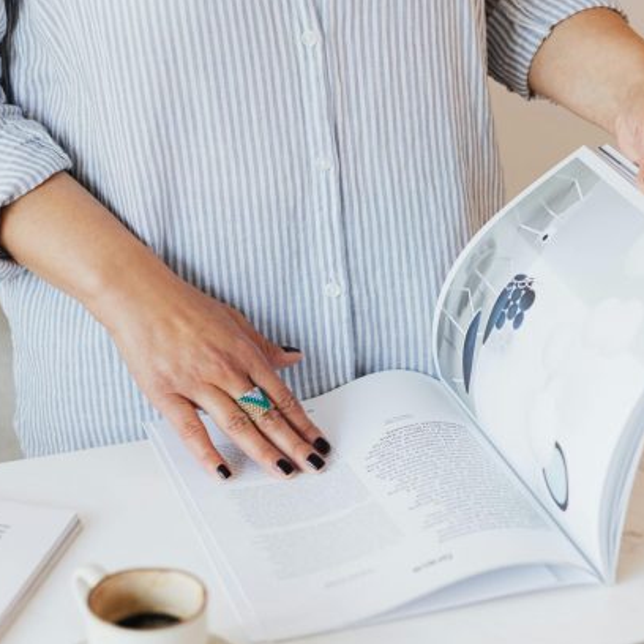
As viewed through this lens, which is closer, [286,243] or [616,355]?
[616,355]

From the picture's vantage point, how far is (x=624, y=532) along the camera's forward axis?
1.07 metres

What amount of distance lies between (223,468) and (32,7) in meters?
0.50

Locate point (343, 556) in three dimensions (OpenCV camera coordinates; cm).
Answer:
(2, 17, 100)

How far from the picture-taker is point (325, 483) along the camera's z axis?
3.57 ft

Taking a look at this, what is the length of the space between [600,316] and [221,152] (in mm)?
406

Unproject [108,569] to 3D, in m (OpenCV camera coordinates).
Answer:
(-0.16, 0.18, 1.01)

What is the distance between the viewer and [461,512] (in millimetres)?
1028

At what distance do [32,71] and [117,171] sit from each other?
0.17 metres

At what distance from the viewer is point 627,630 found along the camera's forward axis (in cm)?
95

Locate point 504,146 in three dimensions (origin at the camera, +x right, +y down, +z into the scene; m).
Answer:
(0.30, -0.29, 2.22)

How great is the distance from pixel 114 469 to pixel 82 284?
0.55ft

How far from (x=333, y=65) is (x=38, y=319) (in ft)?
1.28

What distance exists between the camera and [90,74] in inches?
49.0

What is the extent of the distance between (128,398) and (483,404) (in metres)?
0.36

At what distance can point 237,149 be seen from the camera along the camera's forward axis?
1243mm

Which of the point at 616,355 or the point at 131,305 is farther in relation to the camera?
the point at 131,305

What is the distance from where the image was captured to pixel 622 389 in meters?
0.95

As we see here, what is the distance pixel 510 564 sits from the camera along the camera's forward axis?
0.97m

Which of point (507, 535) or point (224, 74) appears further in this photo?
point (224, 74)

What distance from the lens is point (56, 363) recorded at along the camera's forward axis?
1.34 metres
